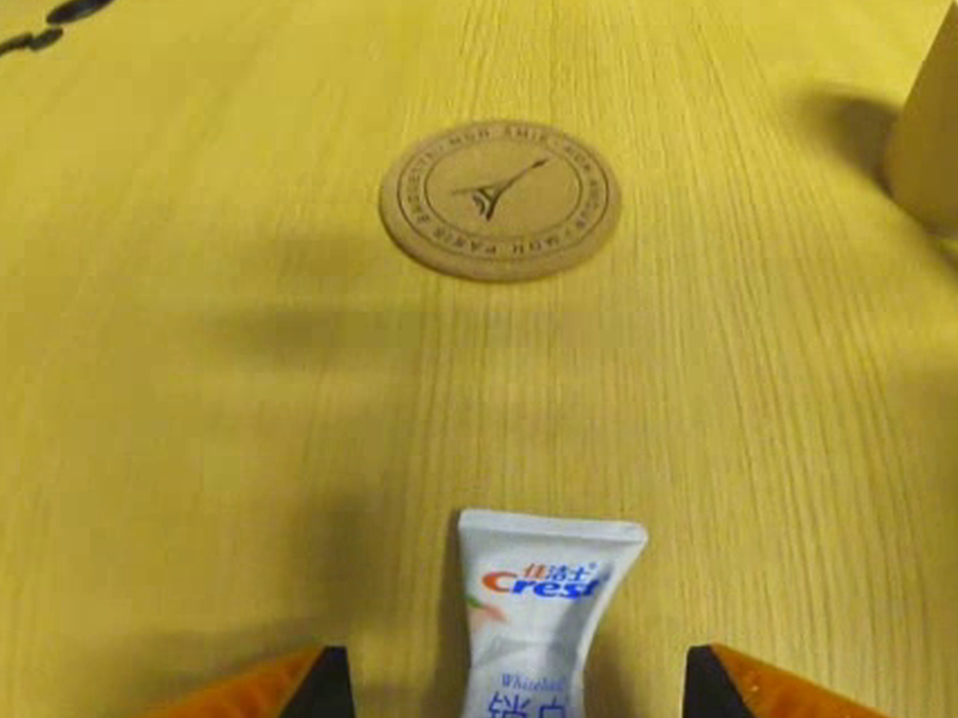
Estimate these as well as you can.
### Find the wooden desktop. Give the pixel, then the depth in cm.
(34,420), 19.4cm

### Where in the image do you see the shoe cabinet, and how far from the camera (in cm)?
I can't find the shoe cabinet in this picture.

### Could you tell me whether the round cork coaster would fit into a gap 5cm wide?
No

